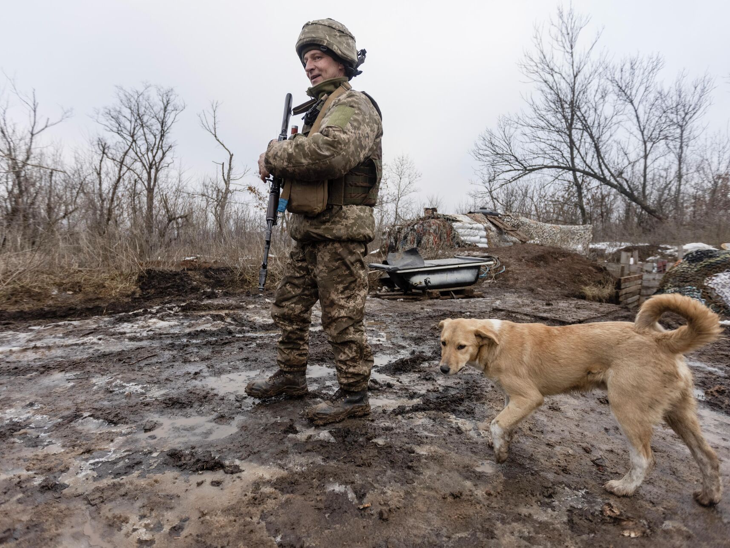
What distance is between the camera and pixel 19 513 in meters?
1.85

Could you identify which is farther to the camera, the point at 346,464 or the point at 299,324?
the point at 299,324

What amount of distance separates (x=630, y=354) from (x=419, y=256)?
7.27 meters

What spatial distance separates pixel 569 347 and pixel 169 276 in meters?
8.86

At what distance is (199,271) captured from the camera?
9930mm

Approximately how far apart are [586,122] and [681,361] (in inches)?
923

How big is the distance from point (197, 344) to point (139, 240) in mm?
6809

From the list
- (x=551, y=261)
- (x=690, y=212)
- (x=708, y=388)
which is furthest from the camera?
(x=690, y=212)

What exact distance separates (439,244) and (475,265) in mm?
4983

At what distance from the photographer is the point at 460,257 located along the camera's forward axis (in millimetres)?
11539

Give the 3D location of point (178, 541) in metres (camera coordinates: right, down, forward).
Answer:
(-0.82, 1.16, 1.70)

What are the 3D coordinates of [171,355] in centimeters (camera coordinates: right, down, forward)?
(-223, 93, 448)

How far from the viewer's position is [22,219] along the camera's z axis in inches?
347

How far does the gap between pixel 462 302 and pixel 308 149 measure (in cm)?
654

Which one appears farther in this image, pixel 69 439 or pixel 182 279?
pixel 182 279

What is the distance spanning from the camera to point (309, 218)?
2.86 metres

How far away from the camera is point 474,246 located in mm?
15053

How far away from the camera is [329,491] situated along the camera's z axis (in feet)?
6.80

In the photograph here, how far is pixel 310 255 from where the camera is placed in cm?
299

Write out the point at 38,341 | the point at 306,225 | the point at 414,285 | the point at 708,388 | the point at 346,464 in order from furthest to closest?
the point at 414,285 > the point at 38,341 > the point at 708,388 > the point at 306,225 > the point at 346,464

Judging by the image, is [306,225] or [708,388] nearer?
[306,225]

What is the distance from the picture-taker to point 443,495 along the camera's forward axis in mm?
2082

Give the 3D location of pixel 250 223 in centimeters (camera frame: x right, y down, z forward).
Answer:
(-366, -162, 1255)
